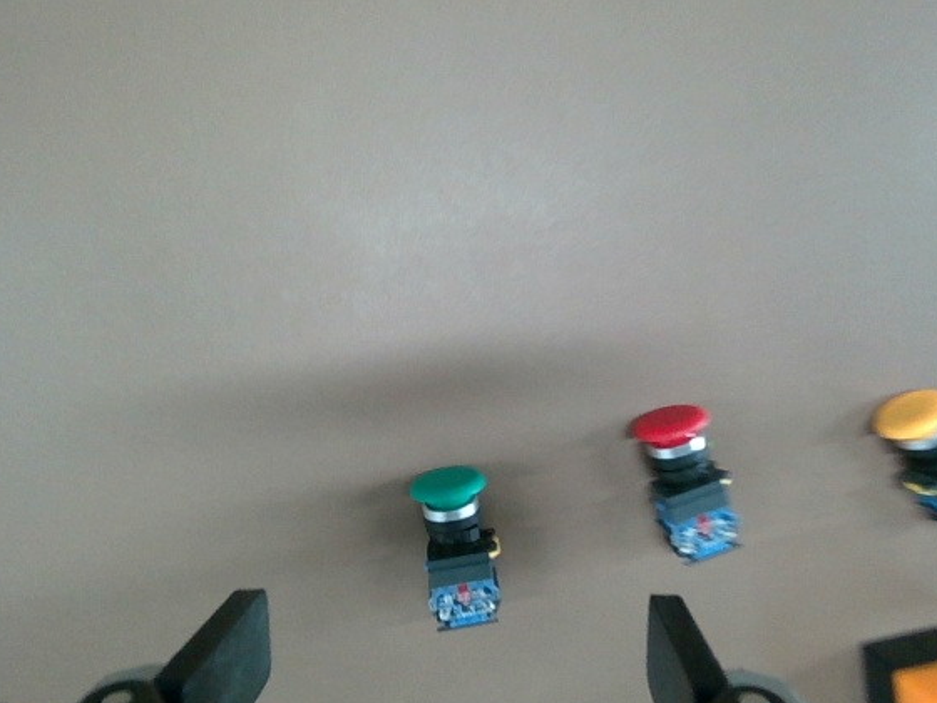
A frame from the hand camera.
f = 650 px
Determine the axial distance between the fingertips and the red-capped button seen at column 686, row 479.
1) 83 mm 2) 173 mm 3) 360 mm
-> 2
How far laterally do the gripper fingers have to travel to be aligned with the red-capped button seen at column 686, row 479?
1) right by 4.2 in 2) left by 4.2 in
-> 1
